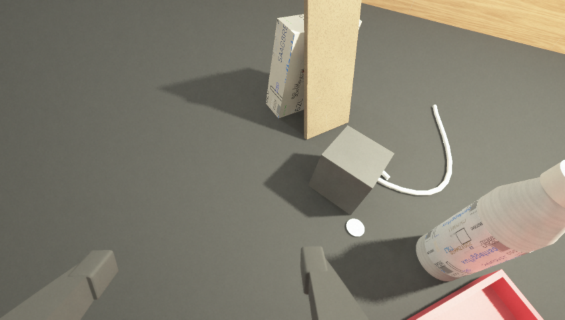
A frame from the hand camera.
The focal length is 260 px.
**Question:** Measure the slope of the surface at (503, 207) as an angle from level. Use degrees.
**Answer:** About 71 deg.

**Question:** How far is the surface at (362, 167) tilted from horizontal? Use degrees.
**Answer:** About 0 deg.

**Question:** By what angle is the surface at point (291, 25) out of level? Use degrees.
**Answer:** About 1 deg.

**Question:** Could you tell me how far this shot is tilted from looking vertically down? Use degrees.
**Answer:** About 38 deg.

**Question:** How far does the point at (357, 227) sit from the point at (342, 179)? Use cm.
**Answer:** About 5 cm.

